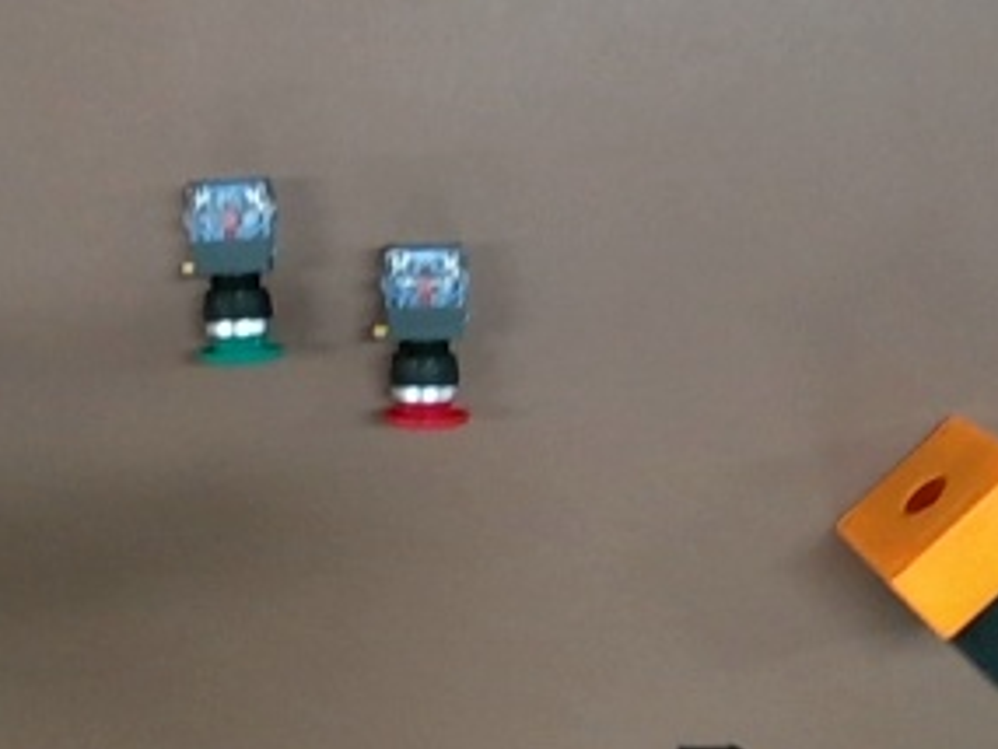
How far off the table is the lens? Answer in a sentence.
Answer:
It's 58.5 cm up.
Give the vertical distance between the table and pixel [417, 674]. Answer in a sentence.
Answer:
Its height is 0.0 cm.
